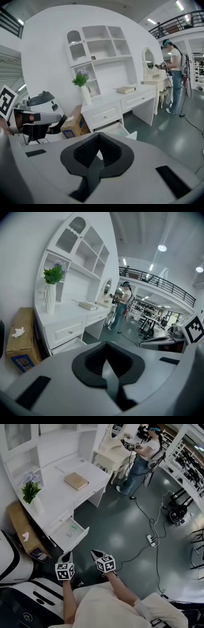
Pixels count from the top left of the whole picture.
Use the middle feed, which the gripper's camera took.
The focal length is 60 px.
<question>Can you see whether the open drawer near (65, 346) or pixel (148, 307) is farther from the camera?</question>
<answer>pixel (148, 307)</answer>
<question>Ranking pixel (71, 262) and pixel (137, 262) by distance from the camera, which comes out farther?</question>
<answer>pixel (137, 262)</answer>
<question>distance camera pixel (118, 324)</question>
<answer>approximately 72.1 inches</answer>
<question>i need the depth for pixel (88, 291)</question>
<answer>approximately 49.7 inches</answer>
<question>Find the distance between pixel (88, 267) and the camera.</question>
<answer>approximately 33.1 inches</answer>
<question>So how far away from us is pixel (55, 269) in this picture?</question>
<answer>approximately 9.7 inches</answer>
